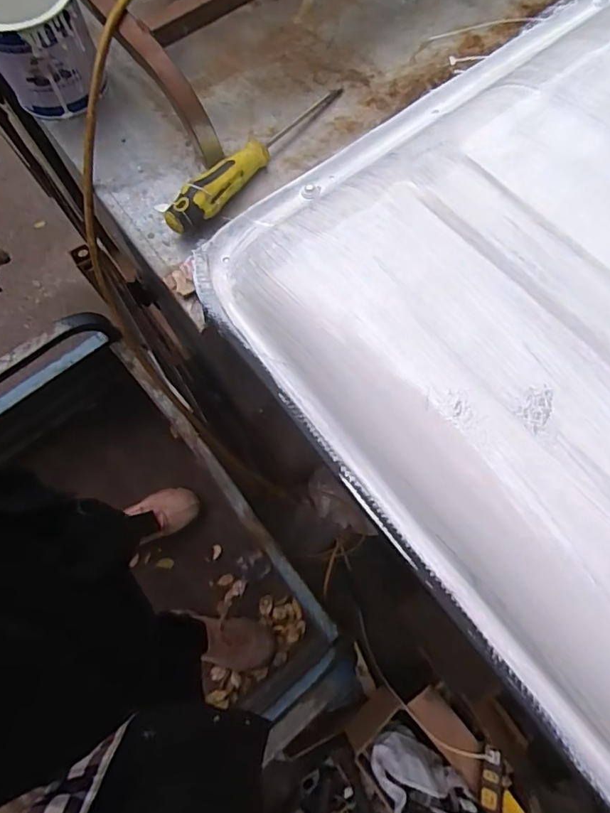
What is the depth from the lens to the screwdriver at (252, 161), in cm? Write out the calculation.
Opposite edges: (177, 234), (339, 88)
Physical size across the view ≈ 19.6 cm
Apparent size = √((339 - 177)² + (234 - 88)²) = 218 px
Focal length ≈ 520 px
Distance = focal length · physical size / apparent size = 520 · 19.6 / 218 = 46.8 cm
